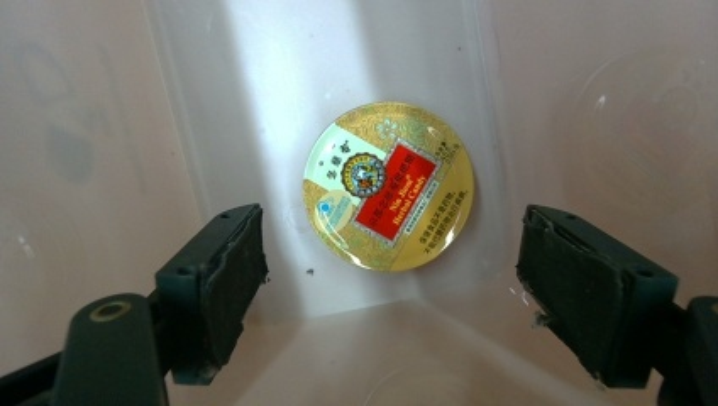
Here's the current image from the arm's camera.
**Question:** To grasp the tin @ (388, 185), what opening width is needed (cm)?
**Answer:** 6.8 centimeters.

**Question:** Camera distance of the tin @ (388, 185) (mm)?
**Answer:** 149 millimeters.

